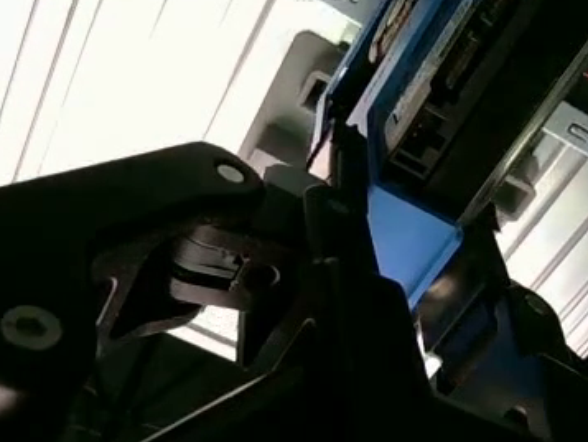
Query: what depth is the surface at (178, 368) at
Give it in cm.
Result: Roughly 157.7 cm.
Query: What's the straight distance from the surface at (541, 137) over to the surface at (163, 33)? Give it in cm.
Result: About 28.6 cm.
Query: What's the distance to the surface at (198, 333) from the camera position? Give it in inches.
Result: 23.5 in from the camera.
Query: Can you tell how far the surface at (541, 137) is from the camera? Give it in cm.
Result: Depth: 47.9 cm.
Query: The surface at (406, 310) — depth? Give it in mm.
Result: Somewhere near 92 mm.
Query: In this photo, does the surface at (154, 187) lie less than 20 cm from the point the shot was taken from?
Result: yes
